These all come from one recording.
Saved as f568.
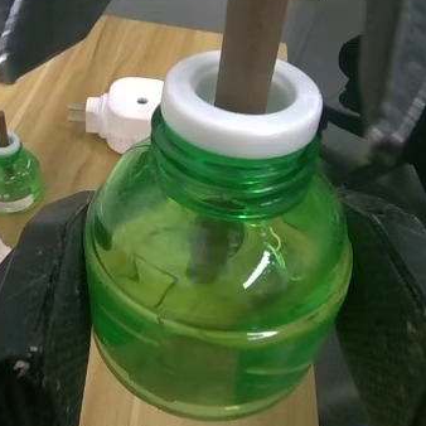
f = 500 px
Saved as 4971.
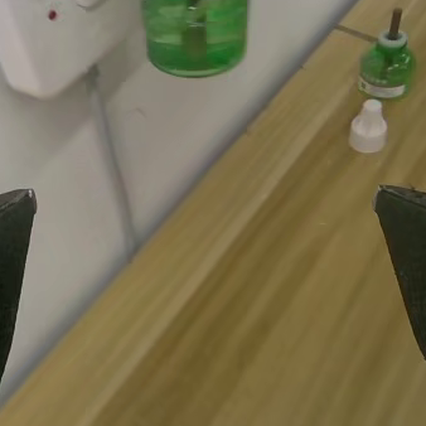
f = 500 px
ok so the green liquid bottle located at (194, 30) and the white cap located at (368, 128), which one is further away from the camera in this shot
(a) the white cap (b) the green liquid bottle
a
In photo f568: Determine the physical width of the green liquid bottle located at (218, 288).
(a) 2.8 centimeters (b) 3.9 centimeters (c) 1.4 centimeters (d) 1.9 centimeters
b
